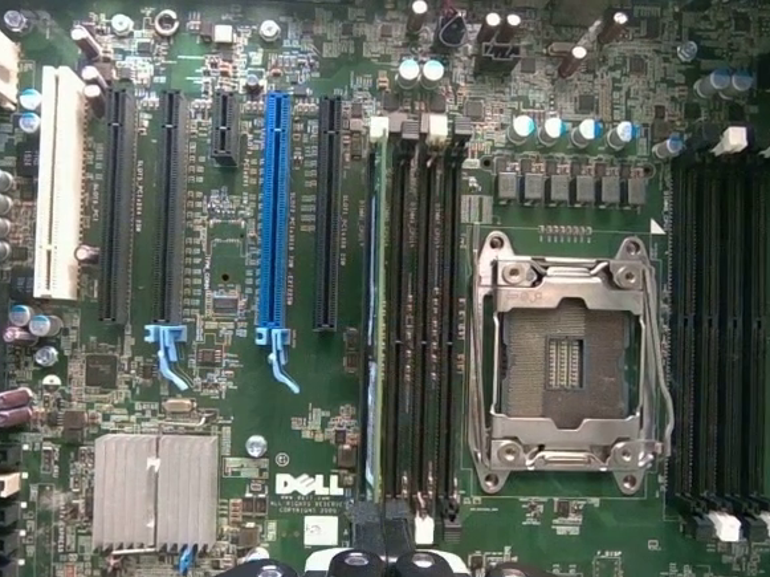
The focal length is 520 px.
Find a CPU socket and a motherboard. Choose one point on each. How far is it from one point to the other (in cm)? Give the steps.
CPU socket: at (567, 390), depth: about 20.8 cm
Motherboard: at (435, 257), depth: about 20.8 cm
Difference across the image: about 7.5 cm
Depth difference = 20.8 - 20.8 = 0.0 cm
Distance = sqrt(difference across the image^2 + depth difference^2) = sqrt(7.5^2 + 0.0^2) = 7.5 cm
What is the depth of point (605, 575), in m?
0.210
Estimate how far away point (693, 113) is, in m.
0.215
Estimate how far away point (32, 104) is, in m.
0.198
